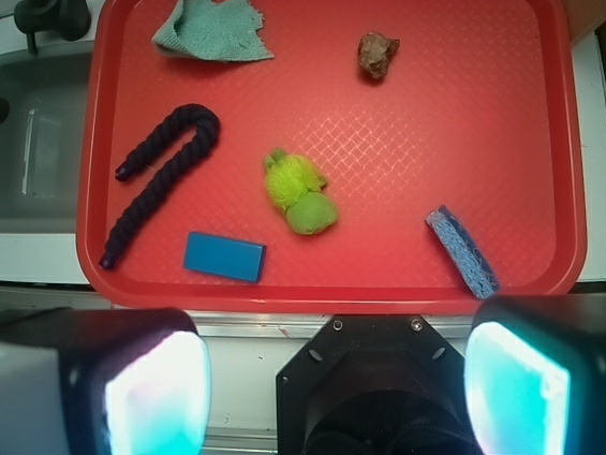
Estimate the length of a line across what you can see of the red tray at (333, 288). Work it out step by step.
Real size ≈ 43.0 cm
Opposite edges: (85, 134), (578, 134)
Size in pixels = 578 − 85 = 493 px
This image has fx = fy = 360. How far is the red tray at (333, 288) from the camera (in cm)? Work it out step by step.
Depth = focal length × real size / size in pixels = 360 × 43.0 / 493 = 31.4 cm
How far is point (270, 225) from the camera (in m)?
0.302
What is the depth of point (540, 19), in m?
0.311
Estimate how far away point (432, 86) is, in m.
0.310
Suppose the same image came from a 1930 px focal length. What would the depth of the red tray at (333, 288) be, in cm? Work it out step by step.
Depth = focal length × real size / size in pixels = 1930 × 43.0 / 493 = 168.3 cm
